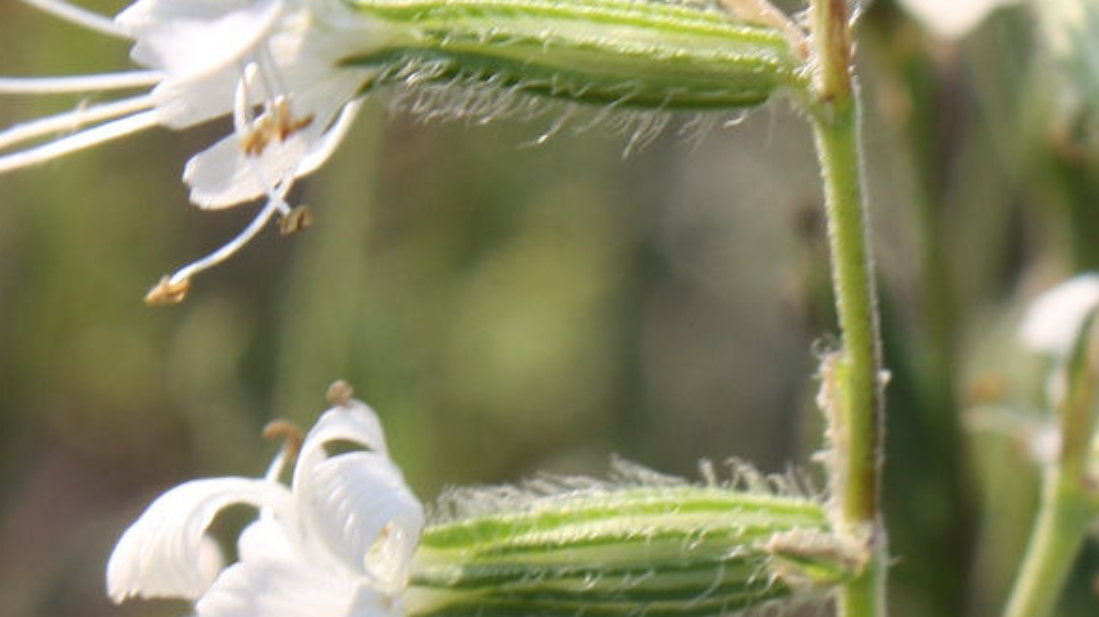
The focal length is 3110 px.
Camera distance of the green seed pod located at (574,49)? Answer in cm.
8.6
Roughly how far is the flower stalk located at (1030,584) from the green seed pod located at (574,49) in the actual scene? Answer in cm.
2.2
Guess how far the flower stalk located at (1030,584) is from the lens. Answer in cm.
9.3
